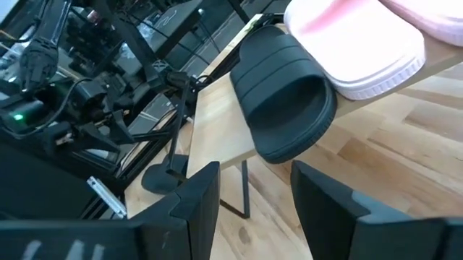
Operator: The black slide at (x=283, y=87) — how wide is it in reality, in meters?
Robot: 0.089 metres
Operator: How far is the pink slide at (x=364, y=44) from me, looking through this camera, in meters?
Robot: 0.218 metres
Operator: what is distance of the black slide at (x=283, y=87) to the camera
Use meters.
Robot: 0.228 metres
